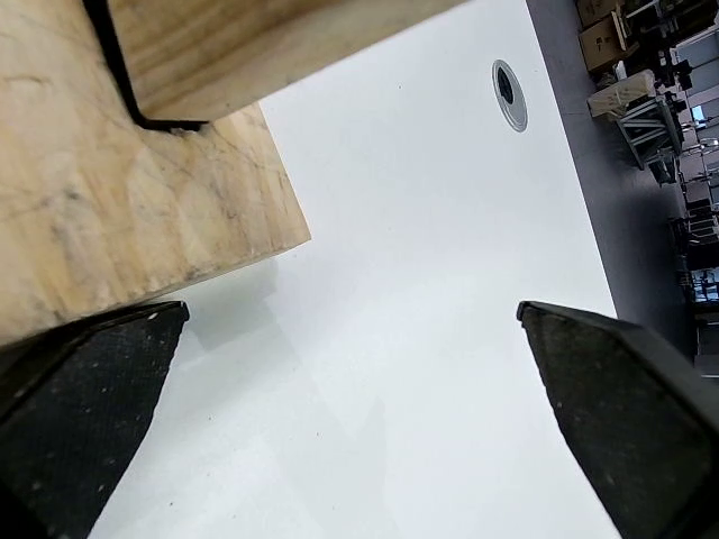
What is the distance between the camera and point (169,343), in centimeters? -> Approximately 9.1 cm.
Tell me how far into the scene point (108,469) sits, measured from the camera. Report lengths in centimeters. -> Approximately 7.3 cm.
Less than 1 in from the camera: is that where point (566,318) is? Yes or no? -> No.
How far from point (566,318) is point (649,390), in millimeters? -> Approximately 23 mm.
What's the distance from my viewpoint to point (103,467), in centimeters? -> Approximately 7.2 cm.
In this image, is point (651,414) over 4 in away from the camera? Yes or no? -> No.
